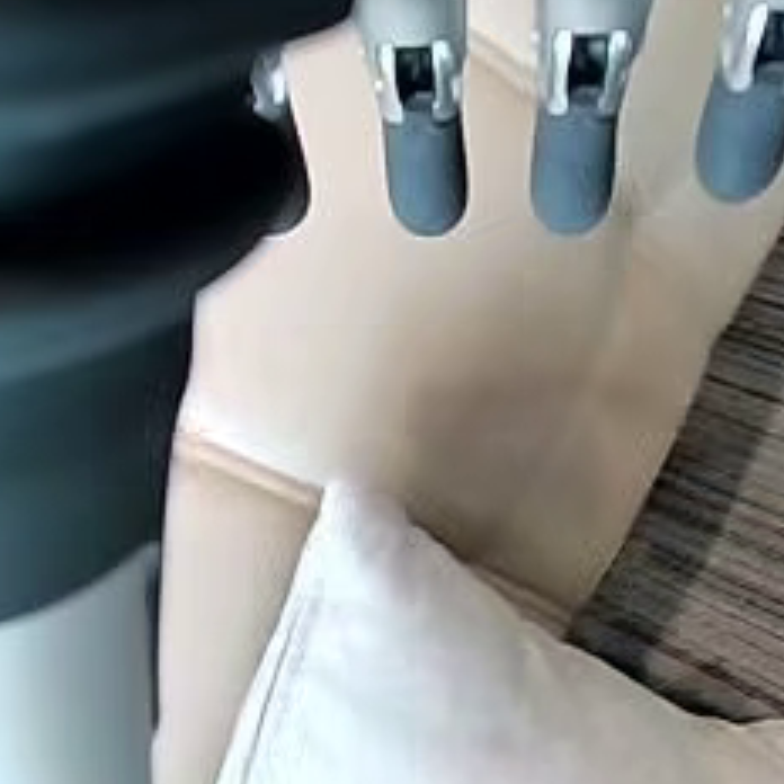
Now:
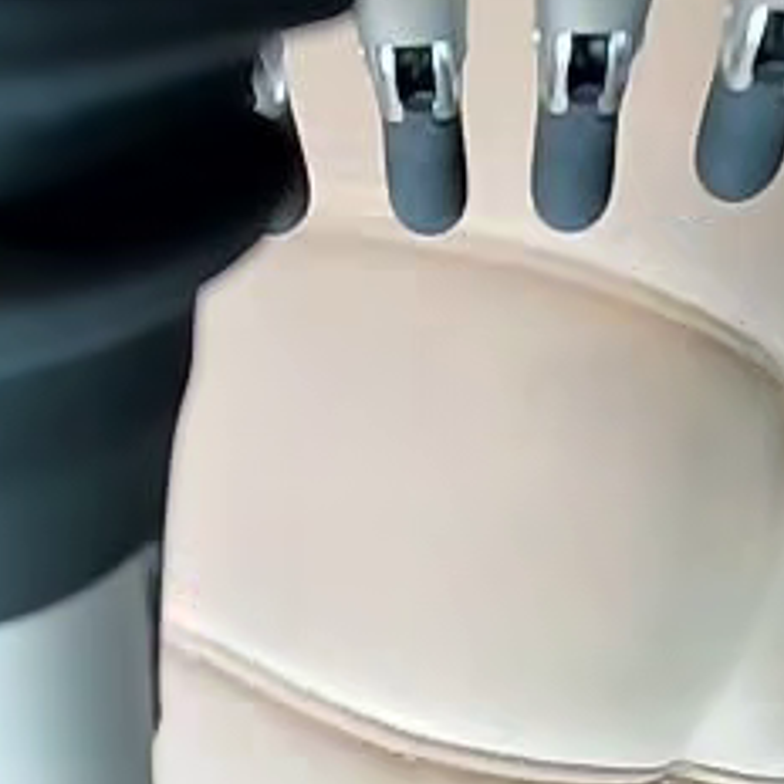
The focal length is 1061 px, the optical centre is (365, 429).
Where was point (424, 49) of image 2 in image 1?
on the gripper
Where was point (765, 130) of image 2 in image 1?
on the gripper
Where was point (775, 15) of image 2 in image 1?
on the gripper
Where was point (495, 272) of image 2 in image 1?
out of view
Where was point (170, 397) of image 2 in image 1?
on the gripper
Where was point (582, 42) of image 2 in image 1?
on the gripper
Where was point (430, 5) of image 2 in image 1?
on the gripper
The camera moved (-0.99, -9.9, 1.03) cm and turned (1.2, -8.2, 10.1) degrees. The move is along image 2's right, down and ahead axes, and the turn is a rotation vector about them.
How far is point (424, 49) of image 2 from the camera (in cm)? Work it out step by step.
Match in image 1: it moves with the camera, so can't triangulate
Estimated depth ≈ 15.3 cm
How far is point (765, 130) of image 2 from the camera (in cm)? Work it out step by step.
Match in image 1: it moves with the camera, so can't triangulate
Estimated depth ≈ 17.0 cm
